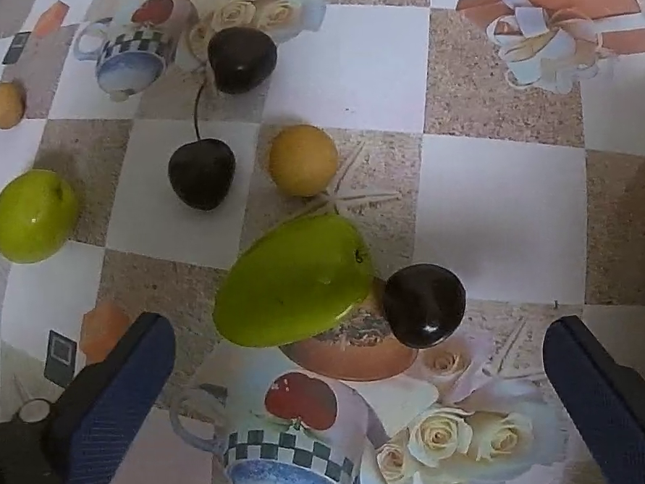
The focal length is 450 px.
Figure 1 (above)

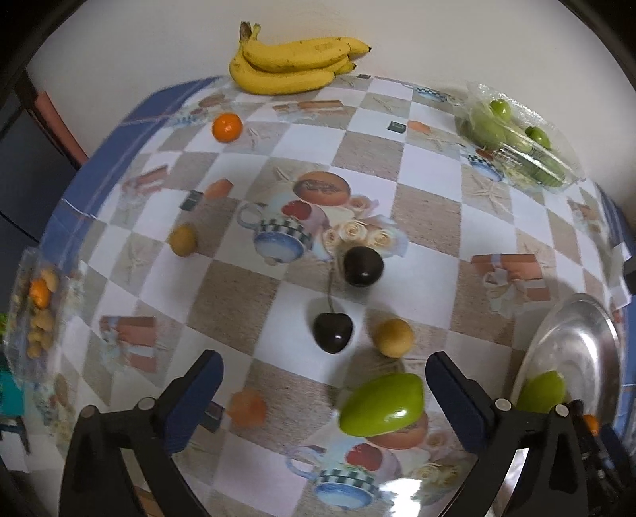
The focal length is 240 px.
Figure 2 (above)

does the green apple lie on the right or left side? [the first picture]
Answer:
left
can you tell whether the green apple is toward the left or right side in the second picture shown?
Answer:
right
